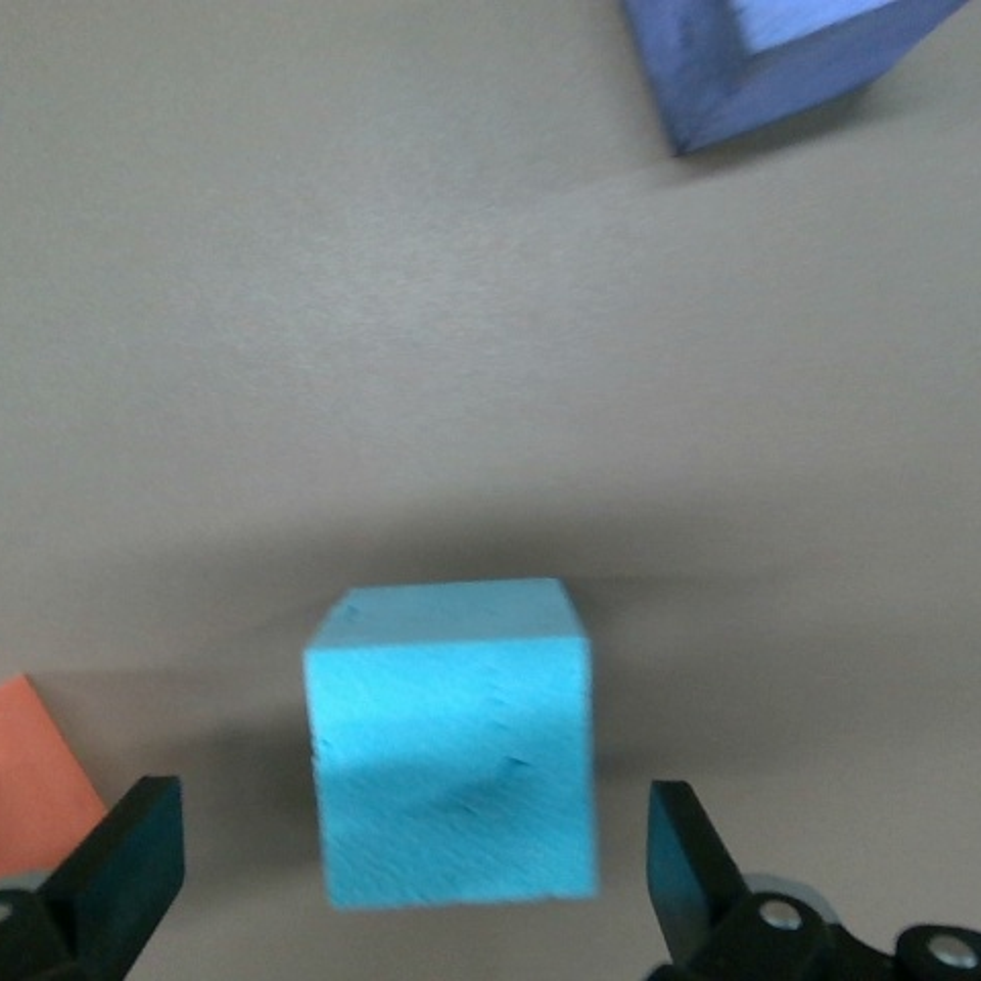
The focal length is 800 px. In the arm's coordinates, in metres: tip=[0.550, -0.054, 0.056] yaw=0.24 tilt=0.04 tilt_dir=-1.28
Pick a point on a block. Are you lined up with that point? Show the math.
Block: pixel (450, 742)
Spot straight below the gripper: (419, 791)
Gap right in the image ~ 0.007 m
Gap up in the image ~ 0.011 m
Image right, in the arm's axes = (cos(yaw), sin(yaw)) = (cos(0.24), sin(0.24)) = (0.971, 0.238)
Image up, in the arm's axes = (-sin(yaw), cos(yaw)) = (-0.238, 0.971)
Move = gap right * image right + gap up * image up = 0.007 * (0.971, 0.238) + 0.011 * (-0.238, 0.971) = (0.004, 0.012) m
Goal = tip + move = (0.550, -0.054) + (0.004, 0.012) = (0.554, -0.042) m
Distance to move = sqrt(0.004**2 + 0.012**2) = 0.013 m
Lined up (within 0.02 m)? 0.013 < 0.02, so yes
